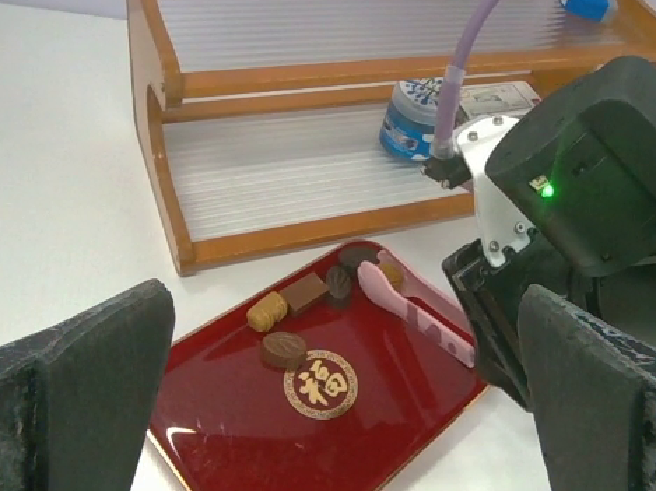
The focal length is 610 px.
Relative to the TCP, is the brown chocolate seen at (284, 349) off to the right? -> no
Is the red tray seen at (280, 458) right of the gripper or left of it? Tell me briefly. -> Left, that's it.
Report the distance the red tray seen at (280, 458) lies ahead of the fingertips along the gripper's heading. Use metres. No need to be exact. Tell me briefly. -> Still 0.05 meters.
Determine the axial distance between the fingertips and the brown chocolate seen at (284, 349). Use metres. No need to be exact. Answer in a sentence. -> I'd say 0.13 meters.
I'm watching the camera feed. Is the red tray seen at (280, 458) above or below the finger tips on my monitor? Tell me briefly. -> The red tray seen at (280, 458) appears below the finger tips in the picture.
